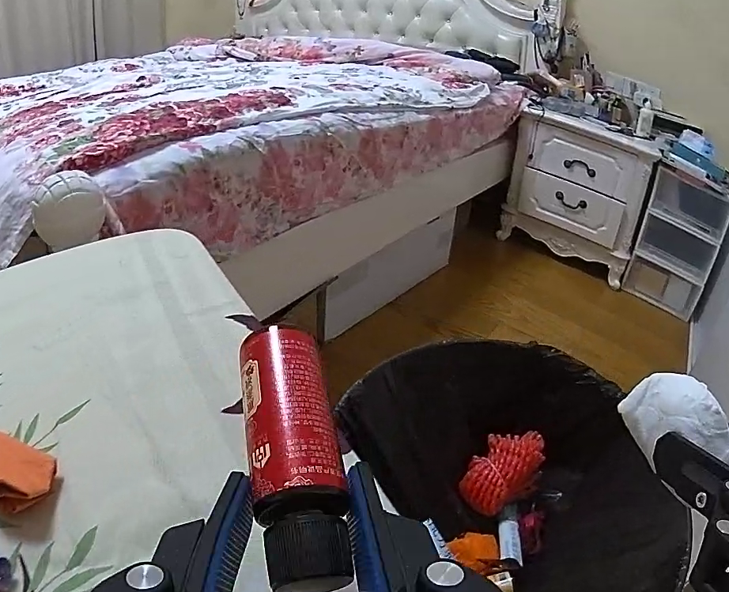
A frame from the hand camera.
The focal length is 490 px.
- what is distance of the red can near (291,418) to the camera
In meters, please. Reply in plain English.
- The distance from the camera to the red can near (291,418) is 0.112 meters.
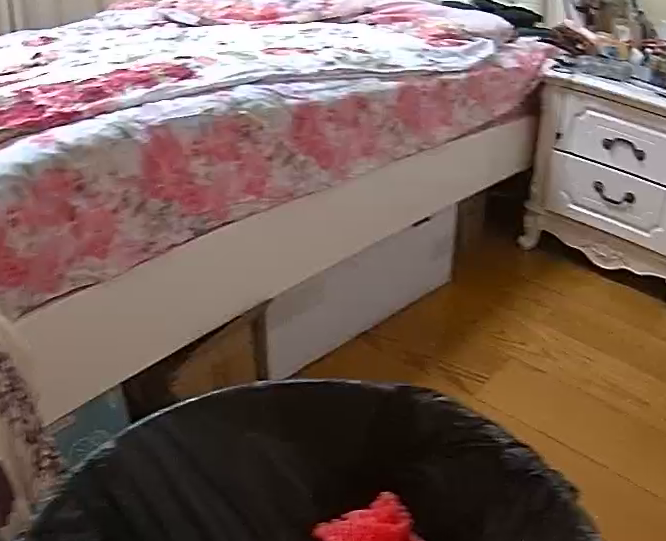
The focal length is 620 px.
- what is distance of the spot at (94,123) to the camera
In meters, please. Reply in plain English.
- The distance from the camera to the spot at (94,123) is 0.726 meters.
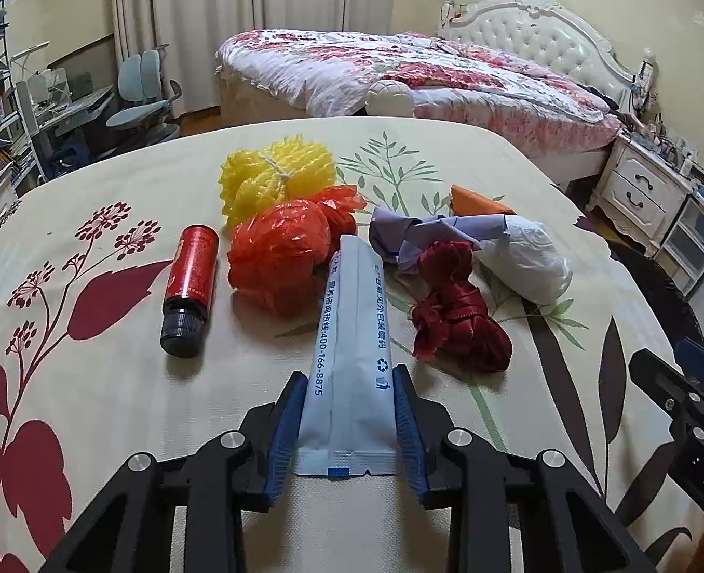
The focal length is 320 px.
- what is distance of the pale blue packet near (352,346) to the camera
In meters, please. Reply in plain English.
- The distance from the camera to the pale blue packet near (352,346) is 0.113 meters.
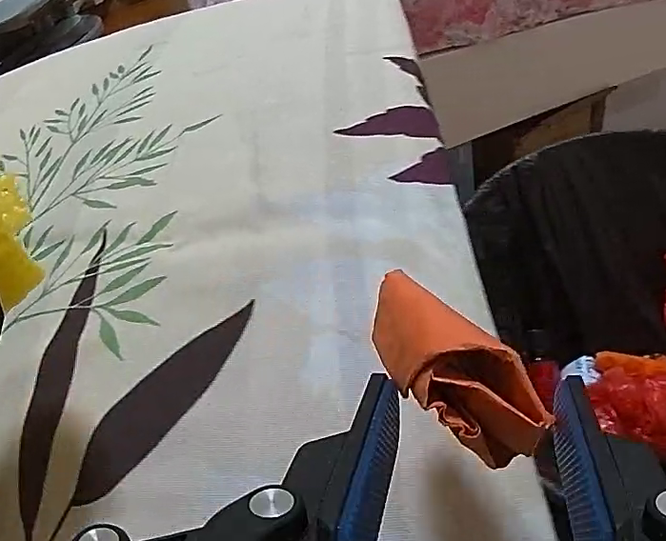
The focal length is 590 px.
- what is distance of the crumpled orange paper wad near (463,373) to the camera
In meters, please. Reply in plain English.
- The distance from the camera to the crumpled orange paper wad near (463,373) is 0.109 meters.
